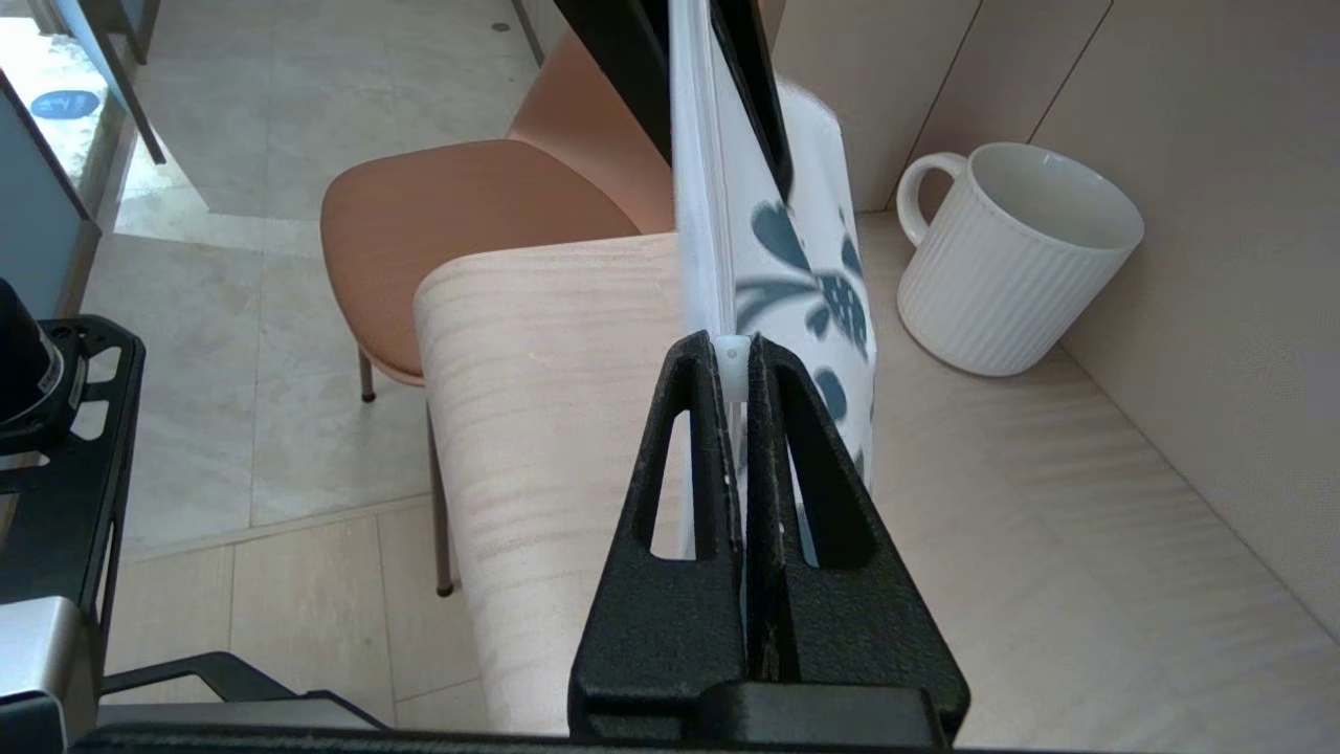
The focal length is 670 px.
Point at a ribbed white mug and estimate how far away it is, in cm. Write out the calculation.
Location: (1004, 262)
Endpoints: (912, 336), (1066, 157)
Span in the image = sqrt((1066 - 912)**2 + (336 - 157)**2) = 236 px
True span ~ 12.2 cm
Distance = focal length * true span / span in the image = 670 * 12.2 / 236 = 34.6 cm
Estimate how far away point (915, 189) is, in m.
0.396
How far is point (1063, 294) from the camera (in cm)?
32.2
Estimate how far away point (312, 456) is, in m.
1.127
